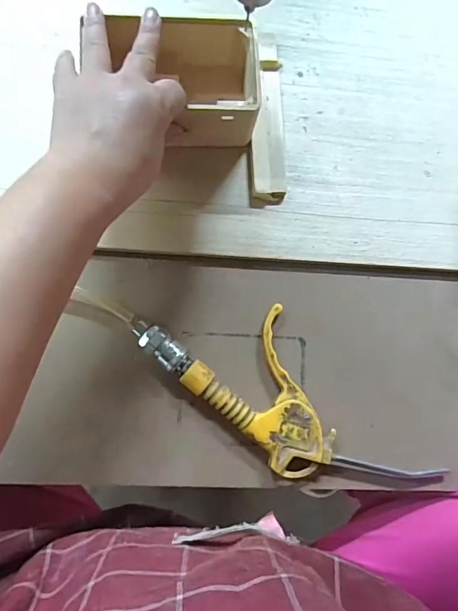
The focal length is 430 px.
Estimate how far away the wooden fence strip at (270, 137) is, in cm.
35.1
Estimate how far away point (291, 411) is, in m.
0.321
